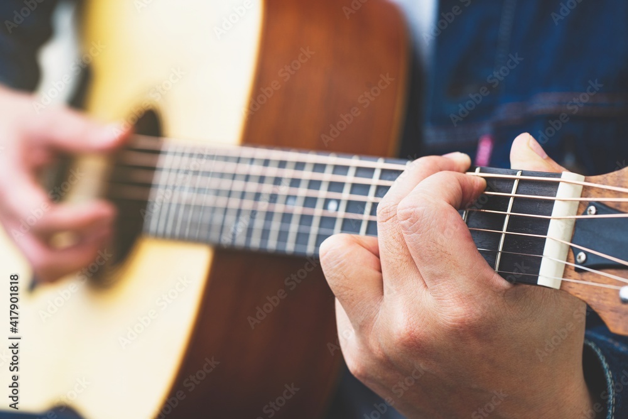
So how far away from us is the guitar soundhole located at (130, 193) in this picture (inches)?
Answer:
16.7 in.
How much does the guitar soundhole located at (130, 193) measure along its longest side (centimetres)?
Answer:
10.0 cm.
